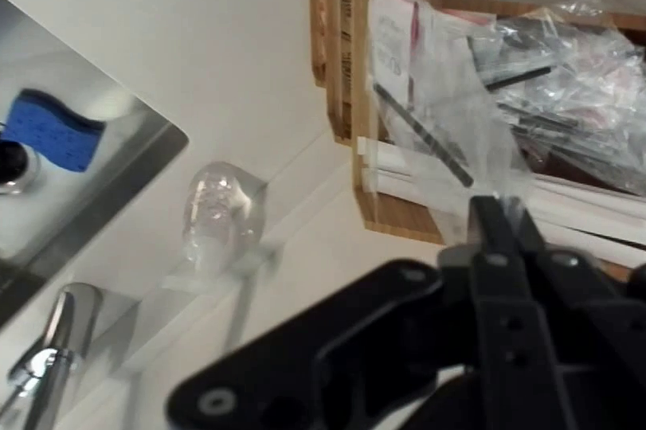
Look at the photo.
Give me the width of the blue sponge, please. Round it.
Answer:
0.08 m
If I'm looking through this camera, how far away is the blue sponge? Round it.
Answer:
0.79 m
